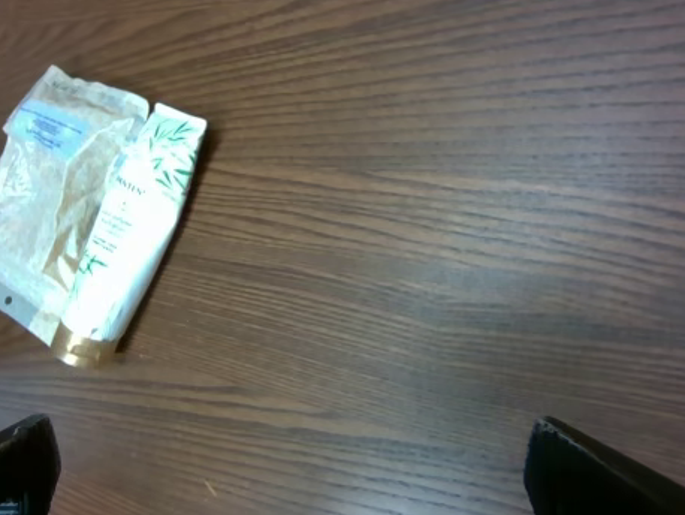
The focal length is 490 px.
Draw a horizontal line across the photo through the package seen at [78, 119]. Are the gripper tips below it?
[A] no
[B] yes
[B] yes
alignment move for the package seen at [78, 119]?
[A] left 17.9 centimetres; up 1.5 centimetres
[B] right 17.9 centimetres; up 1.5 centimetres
[A] left 17.9 centimetres; up 1.5 centimetres
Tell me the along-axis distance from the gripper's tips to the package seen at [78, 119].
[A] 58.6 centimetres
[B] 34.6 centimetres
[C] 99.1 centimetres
[B] 34.6 centimetres
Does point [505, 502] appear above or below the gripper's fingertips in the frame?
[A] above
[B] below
[B] below
